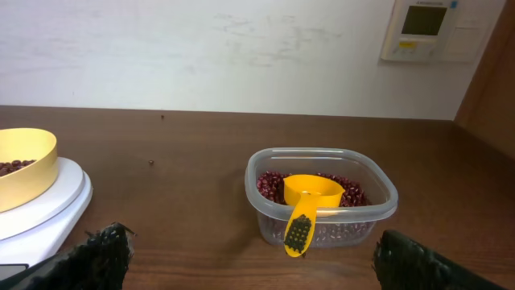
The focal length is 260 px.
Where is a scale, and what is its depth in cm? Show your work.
Location: (36, 224)
Opposite edges: (22, 204), (61, 244)
Span in the image = sqrt((61 - 22)**2 + (244 - 204)**2) = 56 px
Physical span ~ 6.0 cm
Distance from the camera = focal length * physical span / span in the image = 260 * 6.0 / 56 = 27.9 cm
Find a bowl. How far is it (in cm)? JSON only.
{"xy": [27, 144], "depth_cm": 32.8}
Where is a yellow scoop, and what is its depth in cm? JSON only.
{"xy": [314, 197], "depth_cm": 26.1}
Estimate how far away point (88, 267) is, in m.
0.073
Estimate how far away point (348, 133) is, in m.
0.565
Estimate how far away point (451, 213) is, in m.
0.364
